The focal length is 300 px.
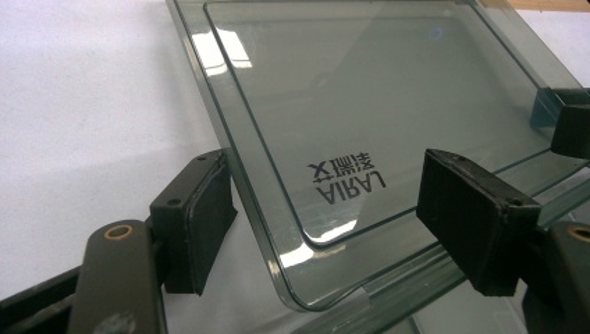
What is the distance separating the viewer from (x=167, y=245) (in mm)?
63

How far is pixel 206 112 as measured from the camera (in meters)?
0.111

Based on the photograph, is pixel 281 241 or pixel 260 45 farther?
pixel 260 45

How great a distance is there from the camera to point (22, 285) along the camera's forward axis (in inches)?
3.14

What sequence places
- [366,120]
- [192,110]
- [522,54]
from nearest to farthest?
[192,110], [366,120], [522,54]

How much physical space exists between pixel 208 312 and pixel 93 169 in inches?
2.29

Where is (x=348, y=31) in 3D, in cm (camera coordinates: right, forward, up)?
(2.9, 16.6, 7.5)

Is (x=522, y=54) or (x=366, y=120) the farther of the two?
(x=522, y=54)

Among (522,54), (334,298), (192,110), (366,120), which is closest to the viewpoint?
(334,298)

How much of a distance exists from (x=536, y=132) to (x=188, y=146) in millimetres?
206

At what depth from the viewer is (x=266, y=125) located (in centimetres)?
11.2

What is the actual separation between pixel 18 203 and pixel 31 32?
0.063m

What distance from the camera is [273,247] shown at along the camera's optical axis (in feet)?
0.307

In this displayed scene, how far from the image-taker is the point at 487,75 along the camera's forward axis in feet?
0.649

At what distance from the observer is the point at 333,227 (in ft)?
0.337

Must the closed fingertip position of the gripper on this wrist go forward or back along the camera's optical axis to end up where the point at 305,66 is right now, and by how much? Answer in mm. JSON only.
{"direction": "forward", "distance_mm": 27}

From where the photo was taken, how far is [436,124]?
0.160 metres

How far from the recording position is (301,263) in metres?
0.094

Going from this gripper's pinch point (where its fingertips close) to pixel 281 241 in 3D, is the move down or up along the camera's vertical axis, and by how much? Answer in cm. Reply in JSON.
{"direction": "down", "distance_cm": 2.1}

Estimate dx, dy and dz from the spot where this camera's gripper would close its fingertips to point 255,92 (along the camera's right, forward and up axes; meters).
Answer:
(-0.025, 0.006, 0.031)

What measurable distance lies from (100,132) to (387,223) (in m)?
0.105

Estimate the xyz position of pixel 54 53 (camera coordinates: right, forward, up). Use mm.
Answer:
(-85, 106, 40)

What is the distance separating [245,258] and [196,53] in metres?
0.079

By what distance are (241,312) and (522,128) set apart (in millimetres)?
195

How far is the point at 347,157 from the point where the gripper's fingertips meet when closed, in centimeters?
1.6

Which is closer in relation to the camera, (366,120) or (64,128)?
(64,128)

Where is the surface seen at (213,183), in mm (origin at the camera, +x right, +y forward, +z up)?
(-21, 79, -4)
